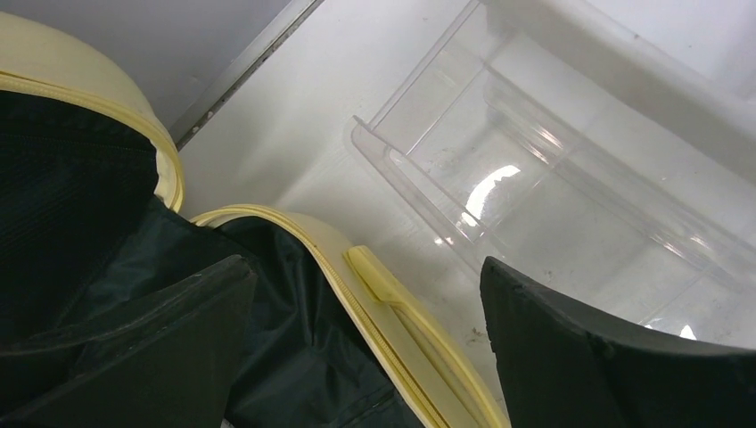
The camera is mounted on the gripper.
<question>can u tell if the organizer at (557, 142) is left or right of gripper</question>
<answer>right</answer>
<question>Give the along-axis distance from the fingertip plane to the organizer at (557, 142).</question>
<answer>about 0.173m</answer>
